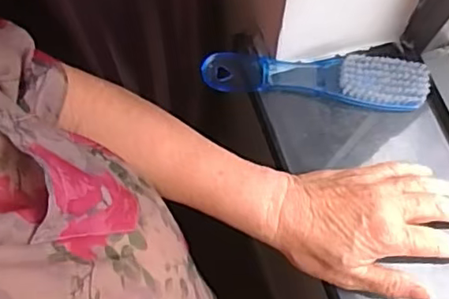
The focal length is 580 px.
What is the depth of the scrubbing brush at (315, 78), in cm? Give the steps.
Edges: (202, 62), (430, 90)
Actual span parallel to the image plane ≈ 19.6 cm
Apparent span = √((430 - 202)² + (90 - 62)²) = 230 px
Distance from the camera = focal length · actual span / apparent span = 580 · 19.6 / 230 = 49.4 cm
